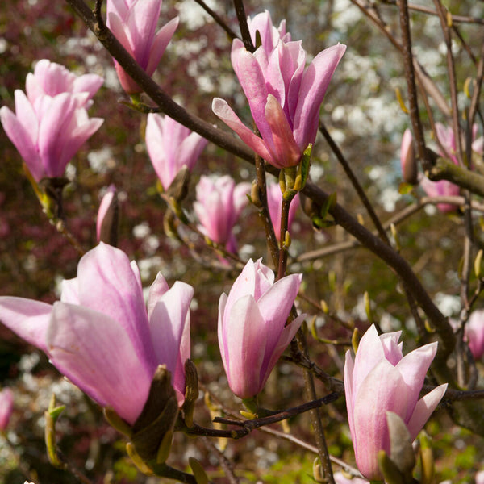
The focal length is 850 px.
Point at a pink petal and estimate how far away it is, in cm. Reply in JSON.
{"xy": [375, 415], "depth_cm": 40.5}
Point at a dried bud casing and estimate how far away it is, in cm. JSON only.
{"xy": [156, 416], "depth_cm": 39.7}
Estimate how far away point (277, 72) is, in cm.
46.0
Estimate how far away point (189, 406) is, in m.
0.436
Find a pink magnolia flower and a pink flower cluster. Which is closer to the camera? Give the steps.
Pink magnolia flower: pixel (385, 394), depth ≈ 40.2 cm
Pink flower cluster: pixel (278, 93), depth ≈ 46.8 cm
Depths: 40.2 < 46.8
Closer: pink magnolia flower
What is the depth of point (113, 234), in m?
0.612
